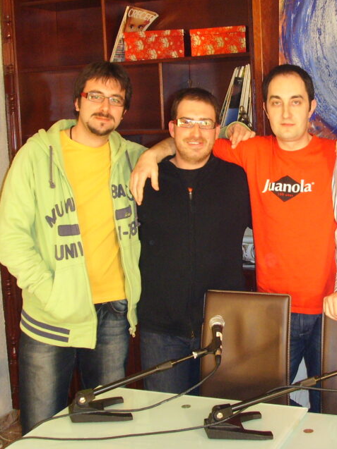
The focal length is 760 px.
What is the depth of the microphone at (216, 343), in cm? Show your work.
Edges: (220, 315), (216, 364)
Real size across the line of sight ≈ 15.6 cm
Size in the image = √((220 − 216)² + (364 − 315)²) = 49 px
Distance from the camera = focal length × real size ÷ size in the image = 760 × 15.6 ÷ 49 = 242.0 cm
